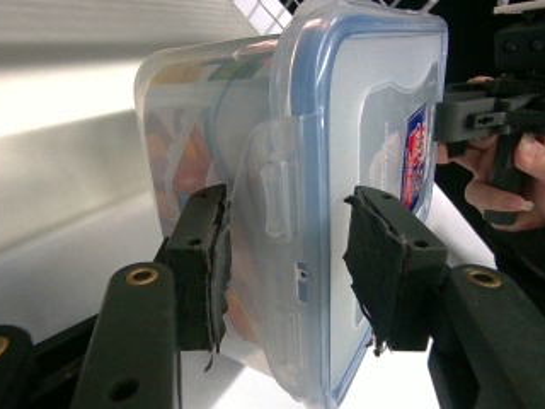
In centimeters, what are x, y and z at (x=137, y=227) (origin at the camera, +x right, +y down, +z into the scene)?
(-6.8, 1.2, 18.3)

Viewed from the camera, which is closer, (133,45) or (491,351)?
(491,351)

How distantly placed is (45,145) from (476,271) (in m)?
0.168

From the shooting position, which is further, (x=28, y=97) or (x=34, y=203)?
(x=28, y=97)

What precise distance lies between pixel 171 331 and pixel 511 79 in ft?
1.032

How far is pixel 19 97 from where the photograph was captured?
0.162 metres

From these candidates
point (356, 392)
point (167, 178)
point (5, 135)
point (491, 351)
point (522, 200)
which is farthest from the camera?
point (522, 200)

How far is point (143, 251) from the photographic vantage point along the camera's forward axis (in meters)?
0.178

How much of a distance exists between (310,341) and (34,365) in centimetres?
6.4

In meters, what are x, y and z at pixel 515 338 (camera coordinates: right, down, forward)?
(0.035, 0.019, 0.054)

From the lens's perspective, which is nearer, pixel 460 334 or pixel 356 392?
pixel 460 334

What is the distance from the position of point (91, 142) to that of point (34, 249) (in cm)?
5.7

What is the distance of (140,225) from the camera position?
18.5 centimetres

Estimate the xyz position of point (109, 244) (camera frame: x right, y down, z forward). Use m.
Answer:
(-0.076, 0.019, 0.169)

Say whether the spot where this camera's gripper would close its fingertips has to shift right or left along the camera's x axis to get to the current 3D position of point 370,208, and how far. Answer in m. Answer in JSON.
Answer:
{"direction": "right", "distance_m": 0.019}

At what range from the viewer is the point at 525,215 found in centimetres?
31.3

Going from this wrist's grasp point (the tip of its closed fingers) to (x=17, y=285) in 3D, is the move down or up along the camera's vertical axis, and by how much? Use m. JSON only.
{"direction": "down", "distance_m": 0.023}

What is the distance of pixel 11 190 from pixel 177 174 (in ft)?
0.237

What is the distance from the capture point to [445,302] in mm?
69

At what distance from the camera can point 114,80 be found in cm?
20.6

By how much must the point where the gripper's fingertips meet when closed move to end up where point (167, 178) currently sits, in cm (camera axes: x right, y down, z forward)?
(-4.1, -1.7, 1.3)

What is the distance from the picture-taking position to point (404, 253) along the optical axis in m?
0.074

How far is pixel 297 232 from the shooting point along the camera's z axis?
0.299 ft

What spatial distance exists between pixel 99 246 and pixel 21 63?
3.82 inches

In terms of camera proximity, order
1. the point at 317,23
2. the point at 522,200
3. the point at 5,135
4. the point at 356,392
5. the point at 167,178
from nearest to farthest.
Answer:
the point at 317,23, the point at 167,178, the point at 5,135, the point at 356,392, the point at 522,200

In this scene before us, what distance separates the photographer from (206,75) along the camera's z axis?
0.334 feet

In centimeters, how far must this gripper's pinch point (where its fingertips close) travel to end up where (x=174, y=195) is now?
4.3
